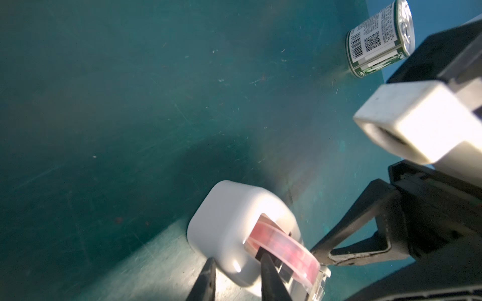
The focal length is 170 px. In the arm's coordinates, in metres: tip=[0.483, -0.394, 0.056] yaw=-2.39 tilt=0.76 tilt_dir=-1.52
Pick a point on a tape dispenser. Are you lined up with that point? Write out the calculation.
Tape dispenser: pixel (224, 214)
Going straight down, the gripper lands at: (239, 249)
Gap right in the image: about -0.005 m
Gap up in the image: about 0.017 m
Image right, in the arm's axes = (cos(yaw), sin(yaw)) = (cos(-2.39), sin(-2.39)) = (-0.731, -0.683)
Image up, in the arm's axes = (-sin(yaw), cos(yaw)) = (0.683, -0.731)
Move = gap right * image right + gap up * image up = -0.005 * (-0.731, -0.683) + 0.017 * (0.683, -0.731) = (0.015, -0.009) m
Goal = tip + move = (0.483, -0.394) + (0.015, -0.009) = (0.498, -0.403) m
Length of the move = sqrt(0.015^2 + (-0.009)^2) = 0.017 m
Lined up (within 0.02 m)? 0.017 < 0.02, so yes
